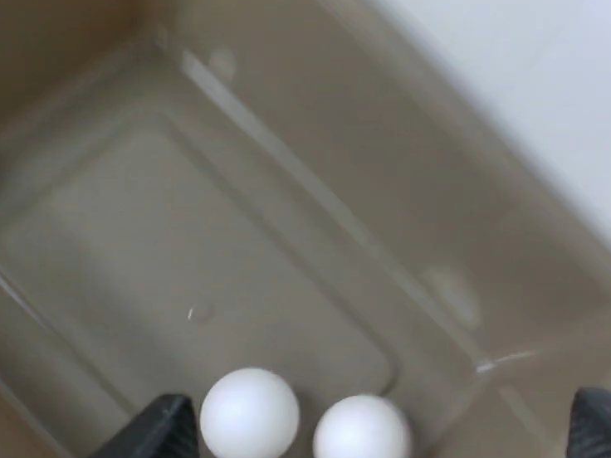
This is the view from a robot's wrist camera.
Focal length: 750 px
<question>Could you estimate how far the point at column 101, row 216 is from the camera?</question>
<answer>Around 36.7 centimetres.</answer>
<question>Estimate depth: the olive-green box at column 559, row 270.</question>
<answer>Around 31.1 centimetres.</answer>
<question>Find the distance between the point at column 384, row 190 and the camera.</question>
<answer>Around 36.3 centimetres.</answer>
